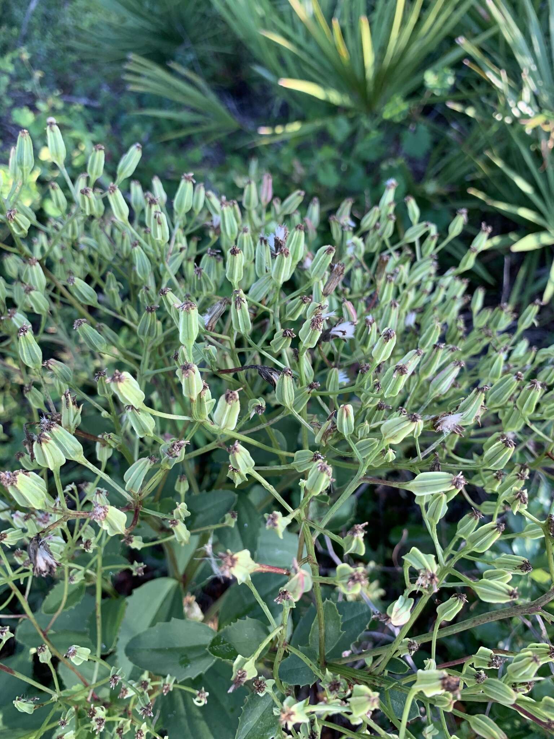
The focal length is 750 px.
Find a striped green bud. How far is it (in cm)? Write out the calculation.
Position in the image: (434, 482)
Edge pixels: (403, 486), (465, 480)
Apparent span = √((465 - 403)² + (486 - 480)²) = 62 px
True span ≈ 1.2 cm
Distance from the camera = focal length · true span / apparent span = 750 · 1.2 / 62 = 14.5 cm
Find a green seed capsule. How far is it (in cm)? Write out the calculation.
Position in the image: (24, 154)
Edge pixels: (23, 129), (25, 180)
Apparent span = √((25 - 23)² + (180 - 129)²) = 51 px
True span ≈ 1.3 cm
Distance from the camera = focal length · true span / apparent span = 750 · 1.3 / 51 = 19.1 cm
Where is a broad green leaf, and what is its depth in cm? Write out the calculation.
Position in the image: (147, 612)
Edge pixels: (117, 665), (171, 578)
Apparent span = √((171 - 117)² + (665 - 578)²) = 102 px
True span ≈ 2.8 cm
Distance from the camera = focal length · true span / apparent span = 750 · 2.8 / 102 = 20.6 cm
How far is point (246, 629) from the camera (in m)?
0.17
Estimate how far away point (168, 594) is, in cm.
20.5
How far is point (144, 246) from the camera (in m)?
0.19
